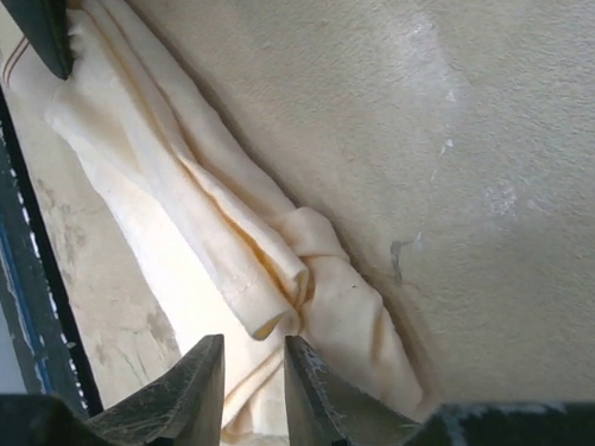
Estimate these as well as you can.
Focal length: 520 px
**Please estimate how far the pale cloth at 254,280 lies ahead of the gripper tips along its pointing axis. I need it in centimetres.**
1.1

